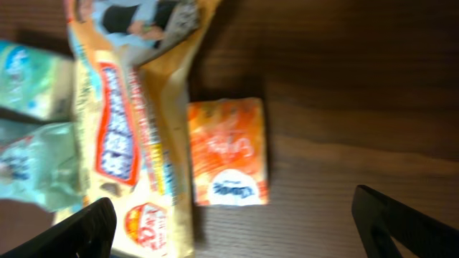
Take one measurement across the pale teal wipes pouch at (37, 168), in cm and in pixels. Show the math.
Actual size ≈ 5.9 cm
Edge pixels: (34, 130), (41, 207)
Size in the image = √((41 − 34)² + (207 − 130)²) = 77 px
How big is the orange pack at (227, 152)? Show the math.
Actual size ≈ 7.3 cm
Edge pixels: (224, 99), (231, 204)
Size in the image = √((231 − 224)² + (204 − 99)²) = 105 px
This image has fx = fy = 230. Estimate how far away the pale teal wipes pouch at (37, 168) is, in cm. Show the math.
Depth = focal length × actual size / size in the image = 230 × 5.9 / 77 = 17.6 cm
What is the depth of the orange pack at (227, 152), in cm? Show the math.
Depth = focal length × actual size / size in the image = 230 × 7.3 / 105 = 16.0 cm
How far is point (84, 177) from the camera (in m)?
0.182
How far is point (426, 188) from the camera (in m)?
0.166
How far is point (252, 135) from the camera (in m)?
0.153
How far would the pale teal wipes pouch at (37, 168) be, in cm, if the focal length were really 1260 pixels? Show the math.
Depth = focal length × actual size / size in the image = 1260 × 5.9 / 77 = 96.5 cm
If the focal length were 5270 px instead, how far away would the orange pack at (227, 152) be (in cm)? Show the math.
Depth = focal length × actual size / size in the image = 5270 × 7.3 / 105 = 366.4 cm
